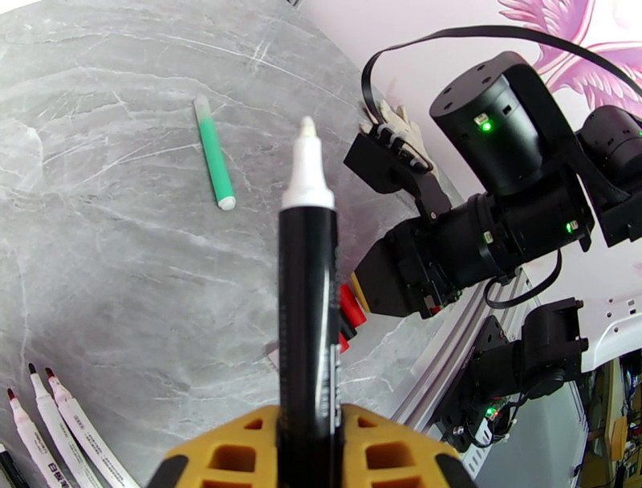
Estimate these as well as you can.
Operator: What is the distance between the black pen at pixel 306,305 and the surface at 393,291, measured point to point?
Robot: The distance is about 18.2cm.
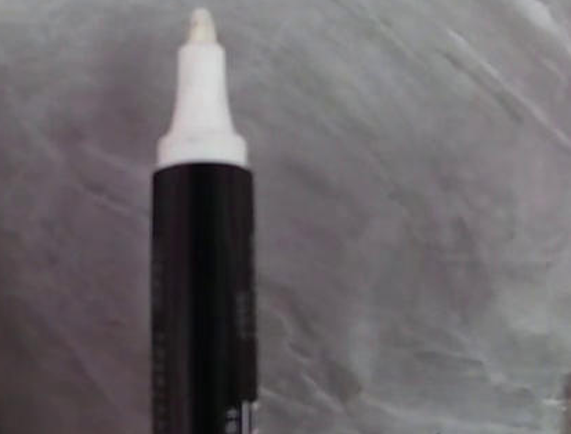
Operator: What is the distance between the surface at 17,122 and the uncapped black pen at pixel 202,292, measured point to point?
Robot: The distance is about 6.4cm.
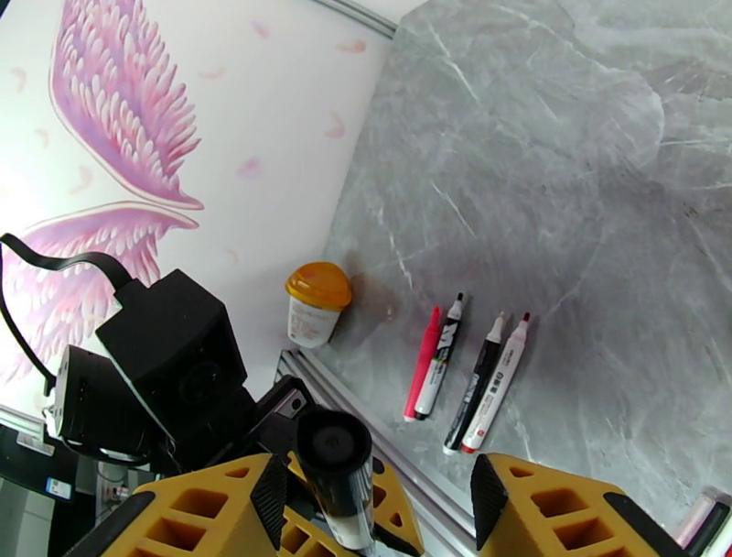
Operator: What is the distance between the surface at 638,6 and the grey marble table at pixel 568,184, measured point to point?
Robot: The distance is about 22.0cm.
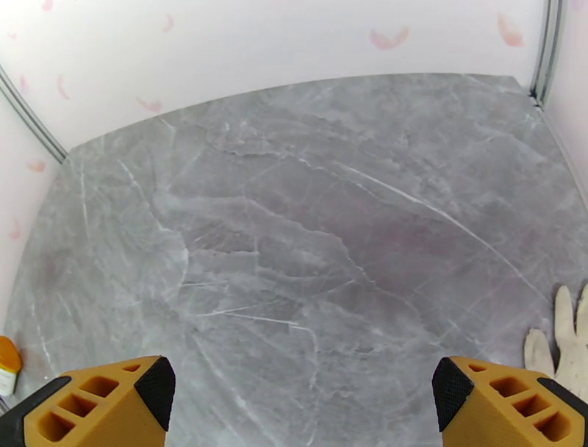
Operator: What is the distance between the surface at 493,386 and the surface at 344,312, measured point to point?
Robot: The distance is about 23.4cm.
